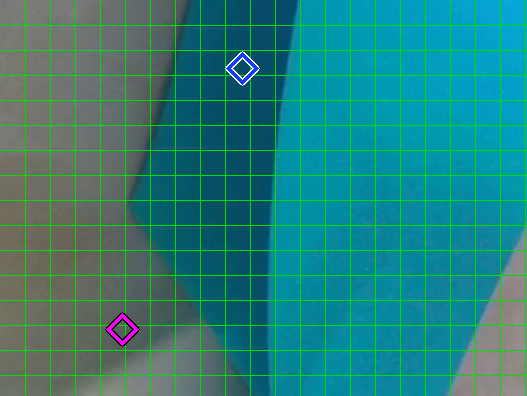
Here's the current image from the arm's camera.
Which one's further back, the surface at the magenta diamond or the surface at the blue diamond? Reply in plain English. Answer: Of the surface at the magenta diamond and the surface at the blue diamond, the camera is farther from the surface at the magenta diamond.
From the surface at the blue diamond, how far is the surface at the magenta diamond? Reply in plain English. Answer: The 3D distance between the surface at the blue diamond and the surface at the magenta diamond comes to 4.3 centimetres.
